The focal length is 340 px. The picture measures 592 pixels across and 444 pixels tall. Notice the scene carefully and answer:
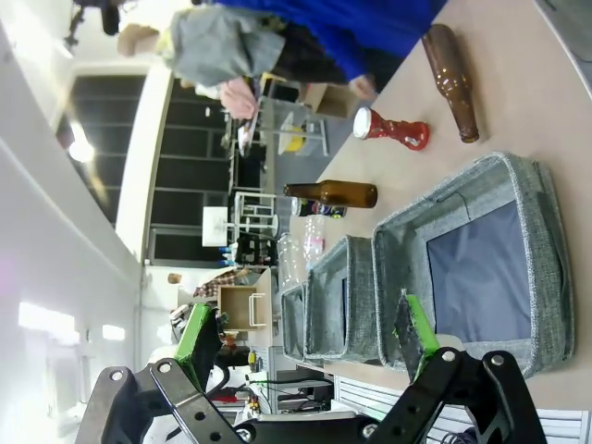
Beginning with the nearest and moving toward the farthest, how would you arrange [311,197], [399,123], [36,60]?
[399,123], [311,197], [36,60]

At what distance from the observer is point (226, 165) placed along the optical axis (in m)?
5.204

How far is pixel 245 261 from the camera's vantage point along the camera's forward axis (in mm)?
5533

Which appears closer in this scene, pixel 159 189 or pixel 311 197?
pixel 311 197

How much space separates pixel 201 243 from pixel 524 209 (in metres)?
5.094

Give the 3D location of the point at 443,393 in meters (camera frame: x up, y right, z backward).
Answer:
(-0.046, 0.041, -0.081)

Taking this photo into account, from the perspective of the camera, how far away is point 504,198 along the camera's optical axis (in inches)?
13.68

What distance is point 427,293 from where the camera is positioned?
0.488m

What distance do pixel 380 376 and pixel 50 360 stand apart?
8.817 feet

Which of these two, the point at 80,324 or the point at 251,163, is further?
the point at 251,163

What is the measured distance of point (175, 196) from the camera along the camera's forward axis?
195.37 inches

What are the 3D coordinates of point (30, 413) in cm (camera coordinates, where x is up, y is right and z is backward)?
(-131.9, -189.5, -159.4)

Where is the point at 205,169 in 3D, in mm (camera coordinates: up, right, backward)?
(925, -1419, -5106)

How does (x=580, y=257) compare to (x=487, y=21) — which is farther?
(x=487, y=21)

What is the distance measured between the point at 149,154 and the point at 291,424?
5252 mm

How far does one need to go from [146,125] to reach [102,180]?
3.585 feet

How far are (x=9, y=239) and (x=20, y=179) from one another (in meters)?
0.423

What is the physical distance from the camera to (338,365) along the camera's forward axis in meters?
0.847

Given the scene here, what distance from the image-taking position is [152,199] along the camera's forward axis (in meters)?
4.847

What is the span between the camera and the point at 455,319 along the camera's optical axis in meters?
0.425

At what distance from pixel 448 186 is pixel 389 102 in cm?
34.6

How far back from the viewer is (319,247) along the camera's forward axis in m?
1.033

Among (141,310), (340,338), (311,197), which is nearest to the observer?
(311,197)
